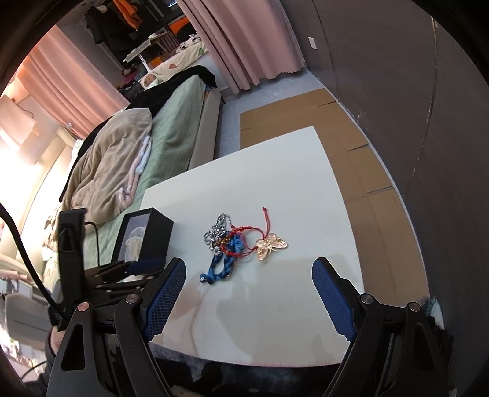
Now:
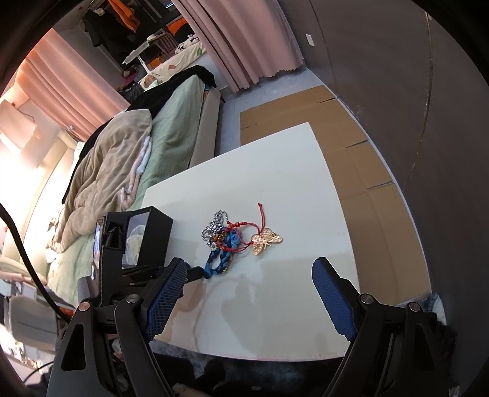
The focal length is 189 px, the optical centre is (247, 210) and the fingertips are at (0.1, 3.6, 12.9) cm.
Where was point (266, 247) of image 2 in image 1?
[271, 252]
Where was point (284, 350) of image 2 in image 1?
[282, 355]
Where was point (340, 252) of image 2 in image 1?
[339, 254]
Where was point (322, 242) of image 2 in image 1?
[326, 245]
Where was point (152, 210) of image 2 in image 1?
[153, 212]
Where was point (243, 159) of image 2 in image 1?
[246, 161]
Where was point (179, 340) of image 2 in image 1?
[176, 344]
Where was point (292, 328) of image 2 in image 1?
[292, 334]
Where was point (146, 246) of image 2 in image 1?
[146, 249]
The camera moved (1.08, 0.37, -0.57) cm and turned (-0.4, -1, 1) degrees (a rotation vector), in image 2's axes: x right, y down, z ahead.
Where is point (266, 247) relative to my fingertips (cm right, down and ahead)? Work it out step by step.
Same point in image 1: (271, 252)
Lens distortion: small
Corrected for the turn = (271, 252) rotated by (0.4, 1, -1) degrees = (275, 250)
Shift in x = 275 - 266 = 9 px, too small to triangulate
Estimated depth: about 24.3 cm
Right of the camera: about 2.6 cm
Down from the camera: about 4.9 cm
From the fingertips = (right, down, depth) - fingertips = (2.6, 4.9, 24.3) - (0.1, 3.6, 12.9) = (2.5, 1.3, 11.4) cm
Would closing now pinch that exact spot? no
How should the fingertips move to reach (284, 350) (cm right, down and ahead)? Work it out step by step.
Same point in image 1: (282, 355)
Lens distortion: too large to triangulate
Estimated depth: about 16.5 cm
Right of the camera: about 4.2 cm
Down from the camera: about 15.7 cm
From the fingertips = (right, down, depth) - fingertips = (4.2, 15.7, 16.5) - (0.1, 3.6, 12.9) = (4.1, 12.1, 3.6) cm
Would closing now pinch that exact spot? no
